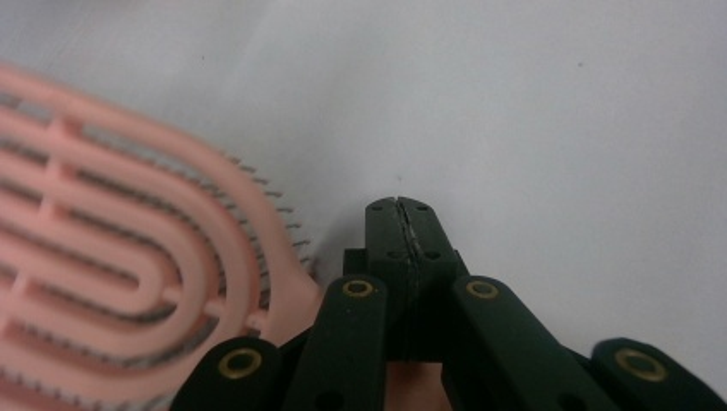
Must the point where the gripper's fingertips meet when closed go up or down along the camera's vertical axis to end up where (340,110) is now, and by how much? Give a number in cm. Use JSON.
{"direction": "up", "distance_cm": 3.9}

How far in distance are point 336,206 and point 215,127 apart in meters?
0.050

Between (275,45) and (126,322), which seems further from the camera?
(275,45)

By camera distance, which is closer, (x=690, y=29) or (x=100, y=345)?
(x=100, y=345)

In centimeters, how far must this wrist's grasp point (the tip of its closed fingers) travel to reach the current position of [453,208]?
2.1

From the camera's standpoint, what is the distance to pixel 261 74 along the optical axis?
0.128 metres

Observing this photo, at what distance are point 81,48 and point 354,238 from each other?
11.9 centimetres

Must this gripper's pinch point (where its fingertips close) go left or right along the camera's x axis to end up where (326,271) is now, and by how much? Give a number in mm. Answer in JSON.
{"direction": "left", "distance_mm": 21}

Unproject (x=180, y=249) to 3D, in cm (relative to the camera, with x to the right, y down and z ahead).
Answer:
(-4.7, 1.1, 9.6)

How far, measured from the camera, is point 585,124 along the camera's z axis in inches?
4.83

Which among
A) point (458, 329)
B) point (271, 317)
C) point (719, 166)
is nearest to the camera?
point (458, 329)

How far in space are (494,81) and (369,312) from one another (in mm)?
97

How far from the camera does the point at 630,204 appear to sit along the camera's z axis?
0.118 m

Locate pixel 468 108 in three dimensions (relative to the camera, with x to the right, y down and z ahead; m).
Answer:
(0.035, -0.032, 0.124)

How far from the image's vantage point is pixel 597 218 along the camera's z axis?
0.117 m

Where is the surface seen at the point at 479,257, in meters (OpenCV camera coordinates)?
(0.036, 0.016, 0.116)

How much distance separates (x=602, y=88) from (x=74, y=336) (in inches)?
6.88

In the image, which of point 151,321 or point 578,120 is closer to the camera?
point 151,321

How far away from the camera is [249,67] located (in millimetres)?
129

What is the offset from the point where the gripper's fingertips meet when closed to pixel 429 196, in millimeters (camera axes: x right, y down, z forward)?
(12, -10, 6)

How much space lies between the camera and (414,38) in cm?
12.9

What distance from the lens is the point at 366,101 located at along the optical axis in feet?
0.412

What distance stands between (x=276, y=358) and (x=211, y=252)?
0.167 ft

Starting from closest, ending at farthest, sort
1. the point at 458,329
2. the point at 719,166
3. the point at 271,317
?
the point at 458,329 < the point at 271,317 < the point at 719,166

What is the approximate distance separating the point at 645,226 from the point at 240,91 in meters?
0.139

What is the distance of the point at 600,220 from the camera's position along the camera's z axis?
0.117 metres

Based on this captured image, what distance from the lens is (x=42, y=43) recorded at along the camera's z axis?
0.133m
